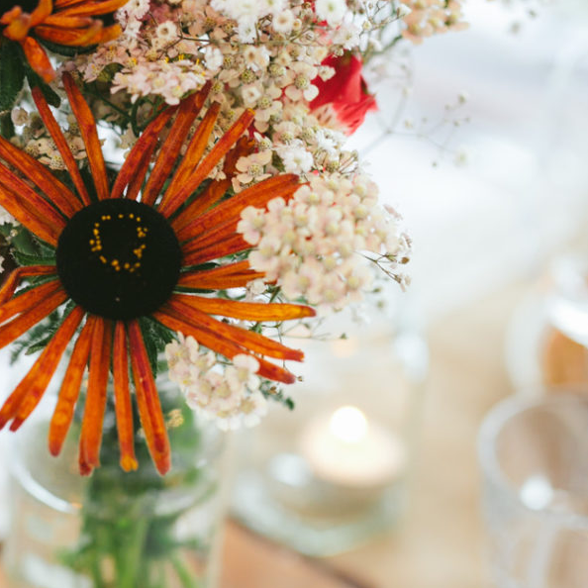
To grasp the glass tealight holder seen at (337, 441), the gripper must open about 6 cm.
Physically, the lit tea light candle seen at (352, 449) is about 4 cm in length.
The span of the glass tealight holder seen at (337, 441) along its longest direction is 11 cm.
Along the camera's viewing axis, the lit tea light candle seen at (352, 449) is 86 cm out.
